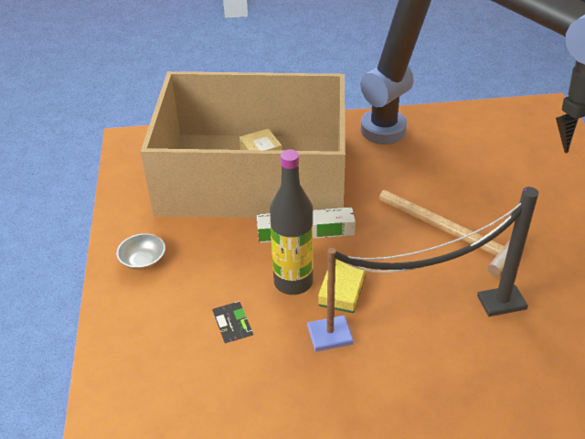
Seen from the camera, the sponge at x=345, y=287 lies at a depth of 134 cm.
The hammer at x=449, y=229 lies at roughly 147 cm from the camera.
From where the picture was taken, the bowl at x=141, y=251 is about 146 cm away.
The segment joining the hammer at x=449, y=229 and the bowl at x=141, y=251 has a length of 62 cm.
